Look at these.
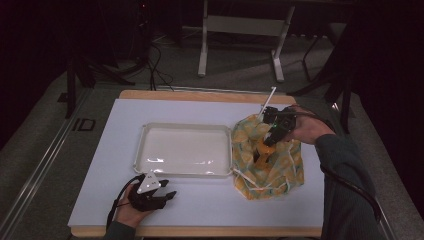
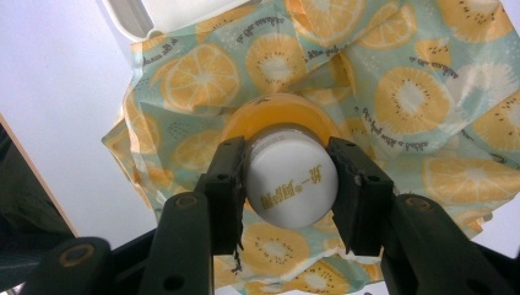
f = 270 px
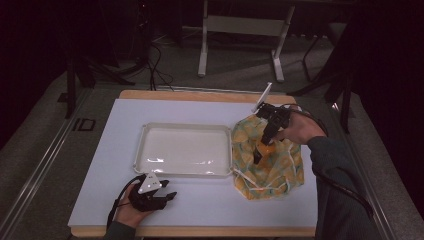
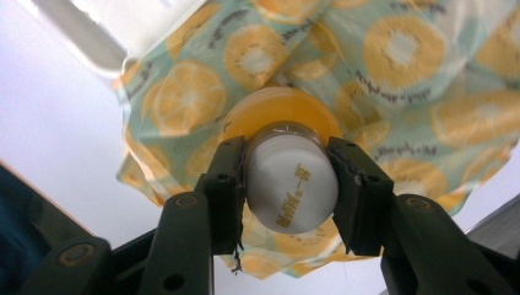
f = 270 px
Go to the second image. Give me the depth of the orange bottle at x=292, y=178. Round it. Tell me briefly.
Along the camera's viewing axis, the orange bottle at x=292, y=178 is 9 centimeters out.
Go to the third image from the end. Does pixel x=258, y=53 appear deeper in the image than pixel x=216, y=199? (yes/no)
Yes.
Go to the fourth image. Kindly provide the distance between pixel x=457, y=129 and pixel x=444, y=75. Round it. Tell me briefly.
The straight-line distance between pixel x=457, y=129 and pixel x=444, y=75 is 3 centimeters.
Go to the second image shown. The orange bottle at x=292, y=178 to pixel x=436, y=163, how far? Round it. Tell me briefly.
The segment joining the orange bottle at x=292, y=178 and pixel x=436, y=163 has a length of 13 centimeters.
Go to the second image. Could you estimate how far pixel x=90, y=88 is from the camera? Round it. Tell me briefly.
In camera coordinates, pixel x=90, y=88 has a depth of 24 centimeters.
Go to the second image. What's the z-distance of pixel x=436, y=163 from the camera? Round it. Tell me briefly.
Relative to the camera, pixel x=436, y=163 sits at a depth of 17 centimeters.
